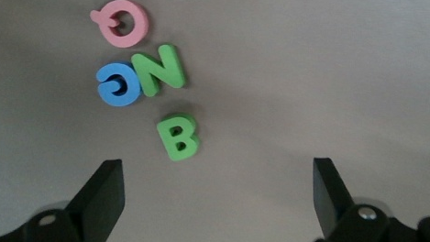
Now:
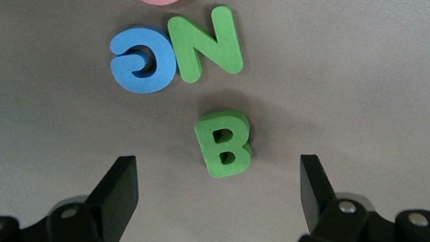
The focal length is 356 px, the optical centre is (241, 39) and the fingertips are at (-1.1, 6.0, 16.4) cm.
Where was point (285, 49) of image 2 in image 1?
[213, 69]
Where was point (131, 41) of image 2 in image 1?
[109, 72]
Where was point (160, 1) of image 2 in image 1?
[125, 44]
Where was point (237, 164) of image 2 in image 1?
[188, 150]
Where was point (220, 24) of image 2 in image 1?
[165, 56]
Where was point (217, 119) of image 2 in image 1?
[171, 120]
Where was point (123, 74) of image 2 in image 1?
[106, 94]
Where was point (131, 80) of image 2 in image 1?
[112, 98]
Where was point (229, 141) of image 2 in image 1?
[181, 134]
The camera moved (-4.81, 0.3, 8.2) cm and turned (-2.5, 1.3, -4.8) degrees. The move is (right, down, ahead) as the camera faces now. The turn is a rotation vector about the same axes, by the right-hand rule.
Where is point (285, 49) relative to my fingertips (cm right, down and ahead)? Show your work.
Same point in image 1: (213, 69)
Lens distortion: small
Corrected for the turn = (213, 69) rotated by (2.5, -1.3, 4.8) degrees = (203, 51)
Parallax in x = 203 - 285 = -82 px
Pixels from centre = 203 - 241 = -38 px
Depth = (focal length × move right - pixels from centre × move ahead) / parallax = (356 × (-4.81) - (-38) × 8.2) / (-82) = (-1712.36 - (-311.6)) / (-82) = -1400.76 / (-82) = 17.1 cm
Right of the camera = (x - centre x) × depth / focal length = (285 - 241) × 17.1 / 356 = 2.1 cm
Down from the camera = (y - centre y) × depth / focal length = (49 - 39) × 17.1 / 356 = 0.5 cm
Offset = (right, down, depth) - fingertips = (2.1, 0.5, 17.1) - (-1.1, 6.0, 16.4) = (3.2, -5.5, 0.7) cm
Is that point where the fingertips would close? no
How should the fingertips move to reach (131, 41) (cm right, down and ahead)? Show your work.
Same point in image 1: (109, 72)
Lens distortion: small
Corrected for the turn = (109, 72) rotated by (2.5, -1.3, 4.8) degrees = (98, 45)
Parallax in x = 98 - 131 = -33 px
Pixels from centre = 98 - 241 = -143 px
Depth = (focal length × move right - pixels from centre × move ahead) / parallax = (356 × (-4.81) - (-143) × 8.2) / (-33) = (-1712.36 - (-1172.6)) / (-33) = -539.76 / (-33) = 16.4 cm
Right of the camera = (x - centre x) × depth / focal length = (131 - 241) × 16.4 / 356 = -5.1 cm
Down from the camera = (y - centre y) × depth / focal length = (41 - 39) × 16.4 / 356 = 0.1 cm
Offset = (right, down, depth) - fingertips = (-5.1, 0.1, 16.4) - (-1.1, 6.0, 16.4) = (-4.0, -5.9, 0.0) cm
Is that point where the fingertips would close? no
